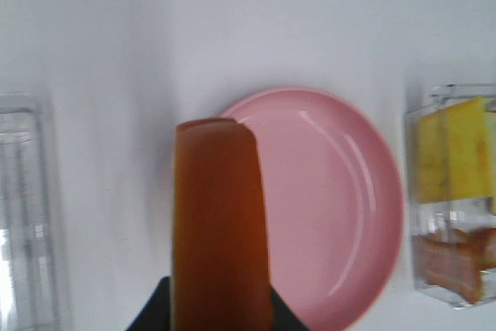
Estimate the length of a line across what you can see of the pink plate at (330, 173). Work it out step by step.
Actual span ≈ 20.0 cm
Edge pixels: (294, 87), (361, 315)
Span in pixels = √((361 − 294)² + (315 − 87)²) = 238 px
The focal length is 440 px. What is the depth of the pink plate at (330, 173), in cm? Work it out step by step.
Distance from the camera = focal length × actual span ÷ span in pixels = 440 × 20.0 ÷ 238 = 37.0 cm
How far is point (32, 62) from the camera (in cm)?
31.5
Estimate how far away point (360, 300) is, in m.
0.383
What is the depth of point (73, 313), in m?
0.319
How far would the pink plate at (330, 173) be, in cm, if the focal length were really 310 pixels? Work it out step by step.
Distance from the camera = focal length × actual span ÷ span in pixels = 310 × 20.0 ÷ 238 = 26.1 cm
